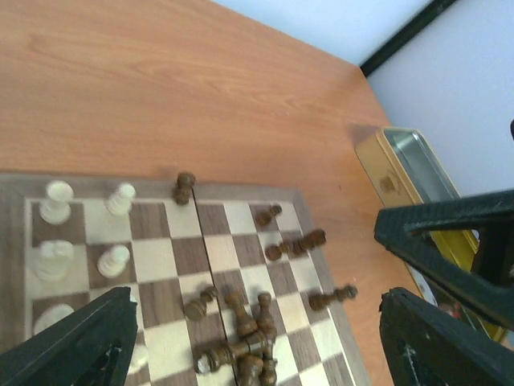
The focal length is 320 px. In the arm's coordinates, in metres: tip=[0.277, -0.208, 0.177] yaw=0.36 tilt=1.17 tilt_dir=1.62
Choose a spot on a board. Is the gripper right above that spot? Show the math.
Board: pixel (198, 244)
Going straight down, the gripper lands at: (139, 357)
Error right in the image: about 0.037 m
Error up in the image: about 0.090 m
Image right, in the arm's axes = (cos(yaw), sin(yaw)) = (cos(0.36), sin(0.36)) = (0.936, 0.352)
Image up, in the arm's axes = (-sin(yaw), cos(yaw)) = (-0.352, 0.936)
Move = error right * image right + error up * image up = 0.037 * (0.936, 0.352) + 0.090 * (-0.352, 0.936) = (0.003, 0.097) m
Target = tip + move = (0.277, -0.208) + (0.003, 0.097) = (0.280, -0.111) m
Distance to move = sqrt(0.003^2 + 0.097^2) = 0.097 m
Lined up (within 0.02 m)? 0.097 >= 0.02, so no
